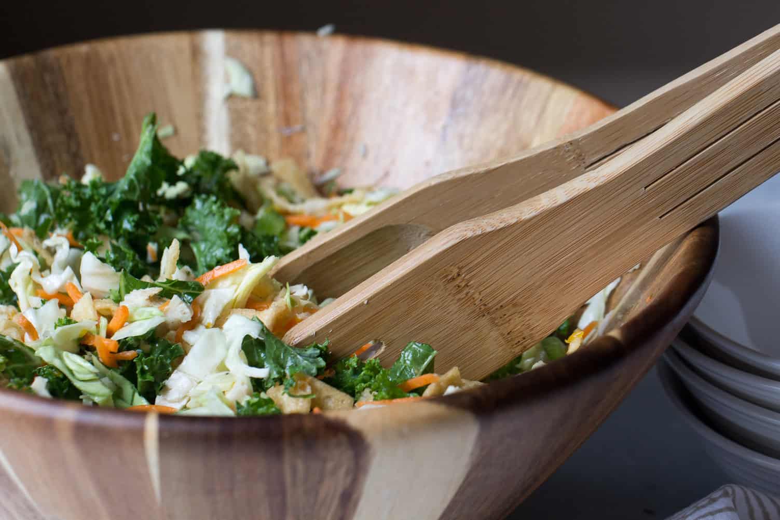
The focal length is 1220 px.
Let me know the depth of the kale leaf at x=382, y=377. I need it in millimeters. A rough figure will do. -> 473 millimeters
